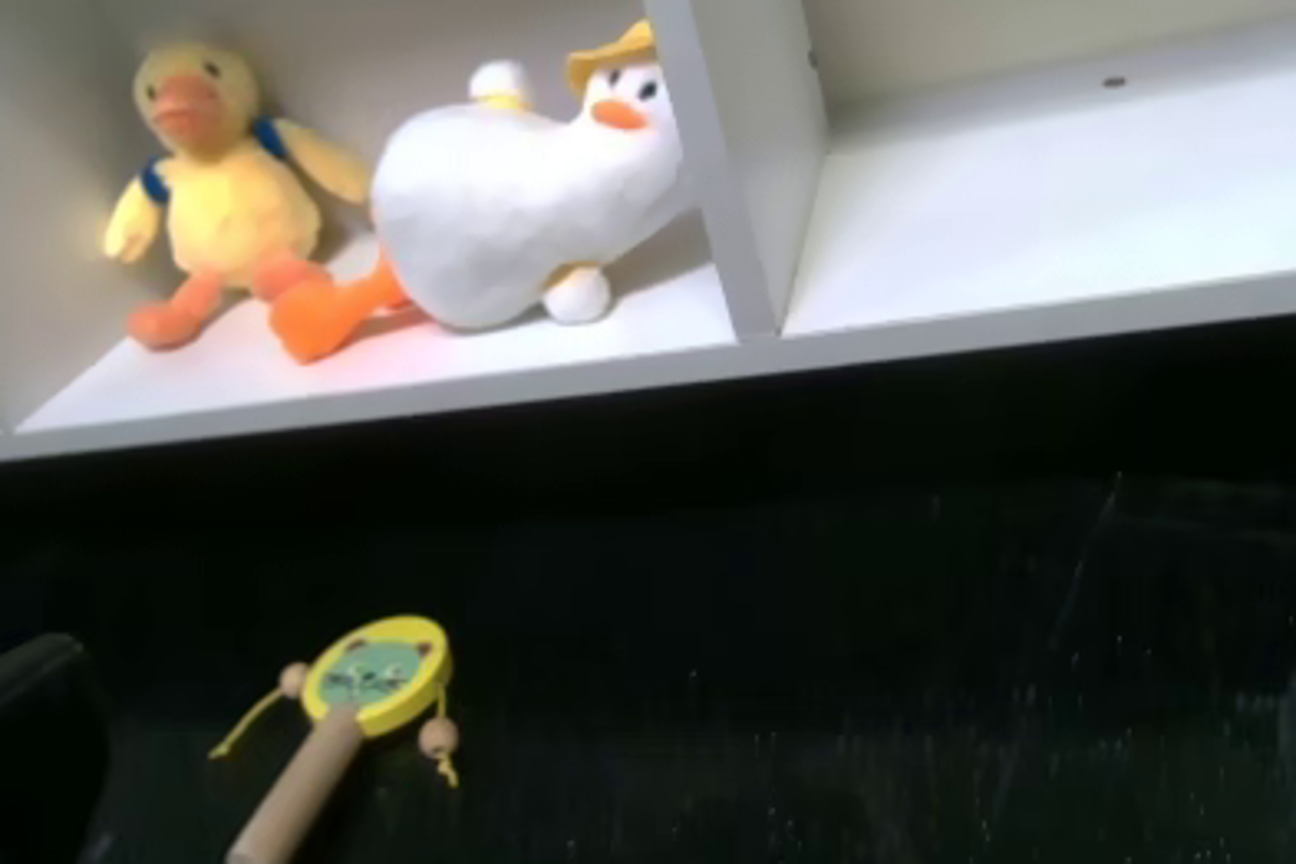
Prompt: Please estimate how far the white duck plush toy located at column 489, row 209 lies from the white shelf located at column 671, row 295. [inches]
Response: 2.6 inches

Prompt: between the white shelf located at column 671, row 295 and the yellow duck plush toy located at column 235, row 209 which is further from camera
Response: The yellow duck plush toy

